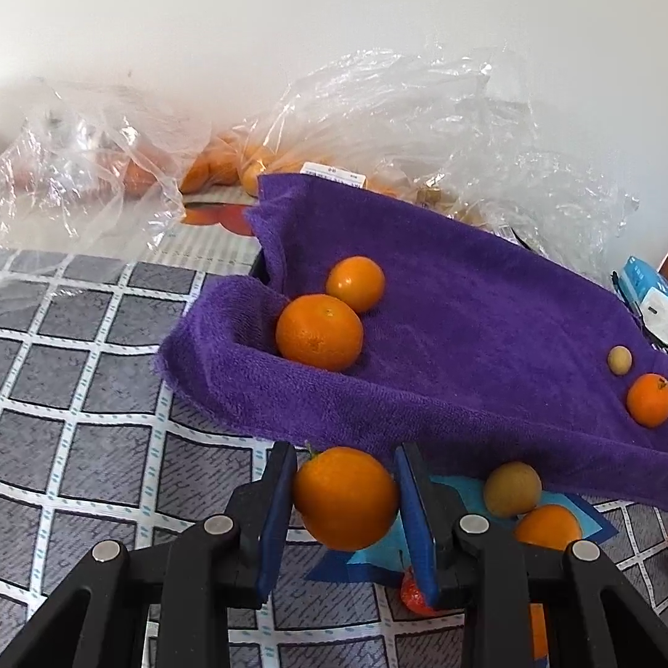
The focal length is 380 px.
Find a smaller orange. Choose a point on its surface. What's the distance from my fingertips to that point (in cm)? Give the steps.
Where the fingertips would meet: pixel (344, 455), depth: about 13.1 cm
Smaller orange: pixel (355, 280), depth: about 20.3 cm
Ahead = object depth - fingertip depth = 20.3 - 13.1 = 7.2 cm
Right of the fingertips: about 0.6 cm
Down from the fingertips: about -7.6 cm
Straight-line distance = sqrt(ahead^2 + right^2 + down^2) = sqrt(7.2^2 + 0.6^2 + (-7.6)^2) = 10.5 cm
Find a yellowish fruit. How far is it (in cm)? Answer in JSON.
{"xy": [513, 488], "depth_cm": 14.5}
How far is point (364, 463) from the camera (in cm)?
10.7
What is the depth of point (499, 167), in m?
0.34
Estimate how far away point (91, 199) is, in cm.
19.1
